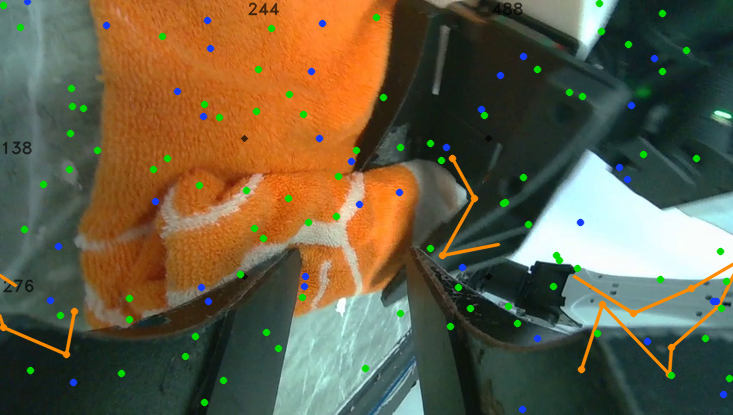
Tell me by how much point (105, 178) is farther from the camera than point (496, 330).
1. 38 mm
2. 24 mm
1
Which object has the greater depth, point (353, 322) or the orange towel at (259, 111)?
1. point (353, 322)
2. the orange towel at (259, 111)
1
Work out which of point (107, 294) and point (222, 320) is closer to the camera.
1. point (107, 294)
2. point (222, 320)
2
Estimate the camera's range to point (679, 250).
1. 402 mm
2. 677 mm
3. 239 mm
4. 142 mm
2
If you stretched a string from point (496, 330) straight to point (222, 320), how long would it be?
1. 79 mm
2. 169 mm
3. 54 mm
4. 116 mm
3
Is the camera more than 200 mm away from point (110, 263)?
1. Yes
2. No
2
